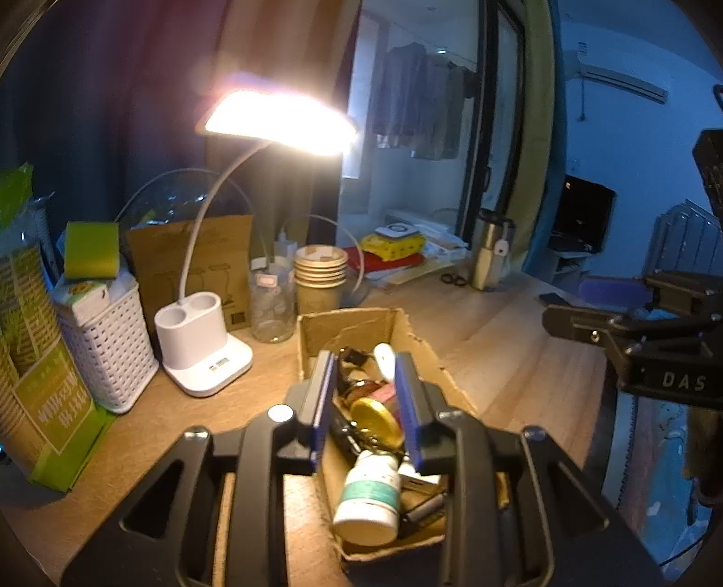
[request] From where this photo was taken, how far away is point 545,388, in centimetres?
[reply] 31.9
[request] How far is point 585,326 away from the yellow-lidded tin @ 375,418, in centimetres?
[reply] 17.4
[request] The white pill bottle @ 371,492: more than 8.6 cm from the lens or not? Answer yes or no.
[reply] yes
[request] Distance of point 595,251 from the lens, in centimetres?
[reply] 137.8
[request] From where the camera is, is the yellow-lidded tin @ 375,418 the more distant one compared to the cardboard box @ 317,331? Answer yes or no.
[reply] no
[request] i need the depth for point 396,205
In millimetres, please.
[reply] 2648
